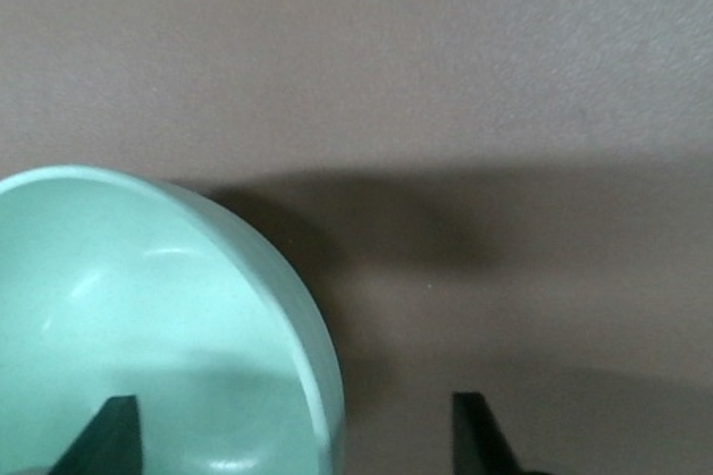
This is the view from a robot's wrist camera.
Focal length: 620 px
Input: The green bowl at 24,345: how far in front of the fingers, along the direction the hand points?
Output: Approx. 3.7cm.
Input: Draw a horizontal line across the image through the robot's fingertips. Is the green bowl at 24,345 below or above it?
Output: Above.
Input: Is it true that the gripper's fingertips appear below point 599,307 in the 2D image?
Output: Yes.
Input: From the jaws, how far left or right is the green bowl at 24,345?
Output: 9.1cm left.
